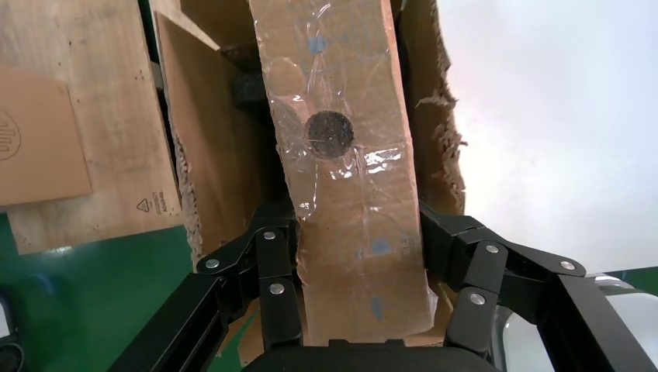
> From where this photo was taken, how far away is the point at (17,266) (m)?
1.323 meters
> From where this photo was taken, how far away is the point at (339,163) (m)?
0.136 meters
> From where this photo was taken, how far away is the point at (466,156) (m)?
0.537 meters
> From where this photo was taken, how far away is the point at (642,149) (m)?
0.505 meters
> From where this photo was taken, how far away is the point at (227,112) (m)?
0.480 meters
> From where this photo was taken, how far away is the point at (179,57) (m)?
0.375 meters
